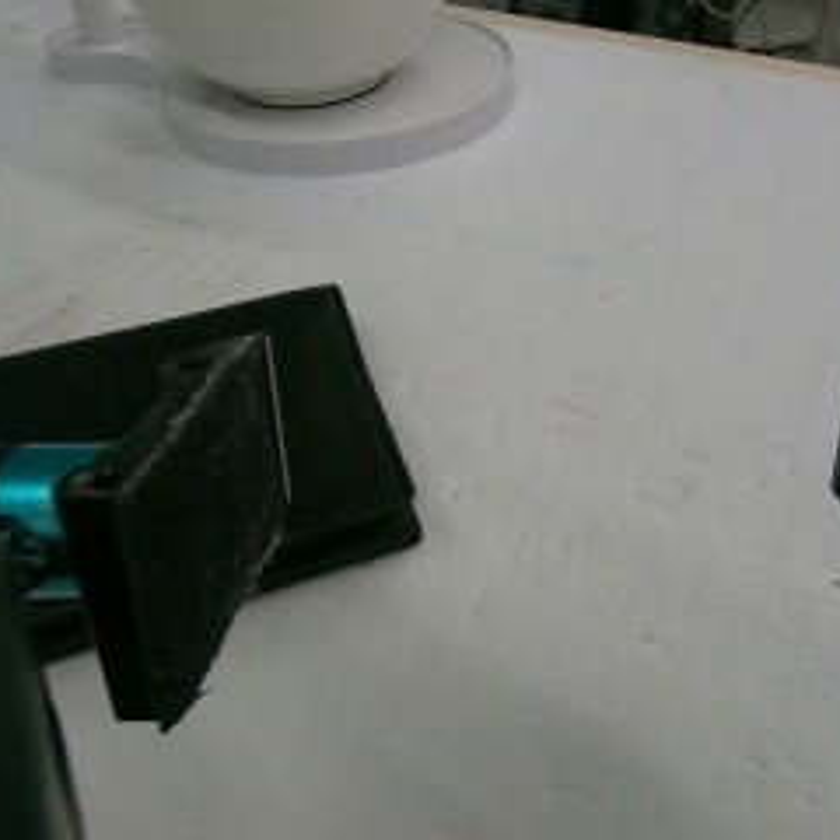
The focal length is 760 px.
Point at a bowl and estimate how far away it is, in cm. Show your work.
Position in the image: (302, 54)
Edge pixels: (169, 52), (414, 52)
Span in the image = 414 − 169 = 245 px
Physical span ≈ 10.2 cm
Distance = focal length × physical span ÷ span in the image = 760 × 10.2 ÷ 245 = 31.6 cm
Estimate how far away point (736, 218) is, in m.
0.283
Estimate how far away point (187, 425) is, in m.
0.084
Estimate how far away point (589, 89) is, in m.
0.370
